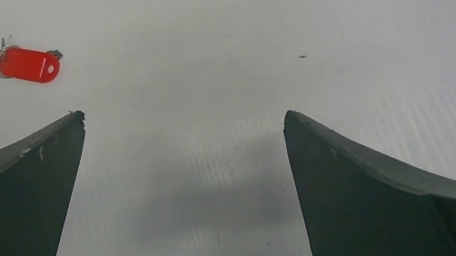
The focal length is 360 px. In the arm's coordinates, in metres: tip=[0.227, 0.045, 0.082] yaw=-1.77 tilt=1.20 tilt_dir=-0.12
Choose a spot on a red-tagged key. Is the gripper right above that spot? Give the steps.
Red-tagged key: pixel (18, 63)
Going straight down, the gripper lands at: (207, 142)
Offset right in the picture ≈ -0.134 m
Offset up in the picture ≈ 0.060 m
Picture right, in the arm's axes = (cos(yaw), sin(yaw)) = (cos(-1.77), sin(-1.77)) = (-0.198, -0.980)
Picture up, in the arm's axes = (-sin(yaw), cos(yaw)) = (0.980, -0.198)
Move = offset right × picture right + offset up × picture up = -0.134 × (-0.198, -0.980) + 0.060 × (0.980, -0.198) = (0.085, 0.119) m
Target = tip + move = (0.227, 0.045) + (0.085, 0.119) = (0.312, 0.164) m
Length of the move = √(0.085² + 0.119²) = 0.146 m
Lined up (within 0.02 m)? 0.146 ≥ 0.02, so no
